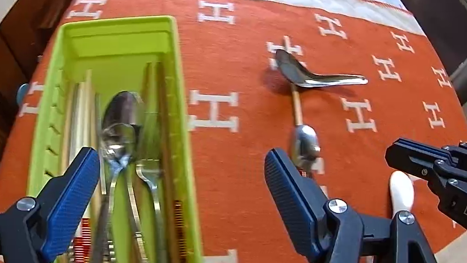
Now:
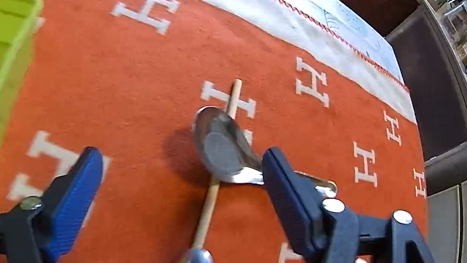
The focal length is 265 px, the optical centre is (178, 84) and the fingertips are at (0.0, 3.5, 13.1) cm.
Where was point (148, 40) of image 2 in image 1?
[227, 30]
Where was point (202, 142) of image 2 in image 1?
[281, 68]
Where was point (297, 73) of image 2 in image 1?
[319, 23]
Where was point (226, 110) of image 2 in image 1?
[286, 52]
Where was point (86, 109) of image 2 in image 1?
[211, 73]
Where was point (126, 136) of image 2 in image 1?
[239, 80]
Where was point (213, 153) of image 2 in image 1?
[288, 73]
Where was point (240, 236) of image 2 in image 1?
[321, 117]
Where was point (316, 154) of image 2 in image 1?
[347, 66]
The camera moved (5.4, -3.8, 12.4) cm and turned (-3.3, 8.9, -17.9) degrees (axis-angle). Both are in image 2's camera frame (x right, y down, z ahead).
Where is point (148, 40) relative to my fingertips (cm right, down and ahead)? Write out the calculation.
Same point in image 1: (227, 30)
Lens distortion: small
Corrected for the turn = (227, 30) rotated by (3.3, -8.9, 17.9) degrees = (203, 27)
Disparity in x = 203 - 148 = 55 px
Pixels from centre = 203 - 178 = 25 px
Depth = (focal length * move right - pixels from centre * move ahead) / disparity = (265 * 5.4 - 25 * 12.4) / 55 = (1431 - 310) / 55 = 1121 / 55 = 20.4 cm
Right of the camera = (x - centre x) * depth / focal length = (148 - 178) * 20.4 / 265 = -2.3 cm
Down from the camera = (y - centre y) * depth / focal length = (40 - 84) * 20.4 / 265 = -3.4 cm
Offset = (right, down, depth) - fingertips = (-2.3, -3.4, 20.4) - (0.0, 3.5, 13.1) = (-2.3, -6.9, 7.3) cm
If I closed now, would that point be between the fingertips? no
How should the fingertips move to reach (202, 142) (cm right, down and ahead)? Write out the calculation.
Same point in image 1: (281, 68)
Lens distortion: small
Corrected for the turn = (281, 68) rotated by (3.3, -8.9, 17.9) degrees = (239, 79)
Disparity in y = 79 - 142 = -63 px
Pixels from centre = 79 - 84 = -5 px
Depth = (focal length * move down - pixels from centre * move ahead) / disparity = (265 * (-3.8) - (-5) * 12.4) / (-63) = (-1007 - (-62)) / (-63) = -945 / (-63) = 15.0 cm
Right of the camera = (x - centre x) * depth / focal length = (202 - 178) * 15.0 / 265 = 1.4 cm
Down from the camera = (y - centre y) * depth / focal length = (142 - 84) * 15.0 / 265 = 3.3 cm
Offset = (right, down, depth) - fingertips = (1.4, 3.3, 15.0) - (0.0, 3.5, 13.1) = (1.4, -0.2, 1.9) cm
If I closed now, would that point be between the fingertips? no
